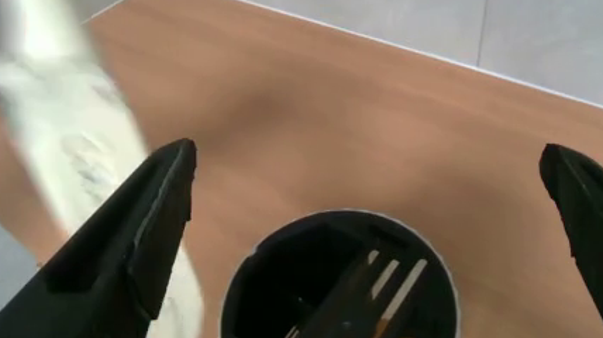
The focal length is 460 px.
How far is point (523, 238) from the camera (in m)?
0.518
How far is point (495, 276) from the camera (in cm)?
49.2
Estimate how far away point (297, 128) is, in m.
0.696
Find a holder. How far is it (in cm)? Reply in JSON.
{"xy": [340, 323], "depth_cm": 27.1}
